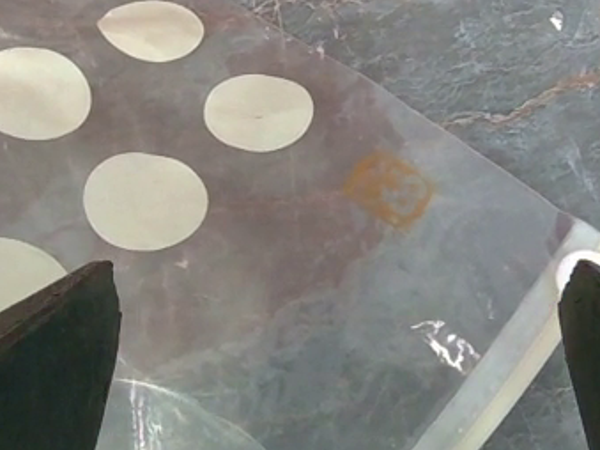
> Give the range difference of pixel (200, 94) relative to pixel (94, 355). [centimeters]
7.9
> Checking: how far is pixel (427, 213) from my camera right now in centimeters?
21.9
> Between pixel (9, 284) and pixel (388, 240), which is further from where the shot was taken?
pixel (388, 240)
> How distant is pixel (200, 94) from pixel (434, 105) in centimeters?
6.8
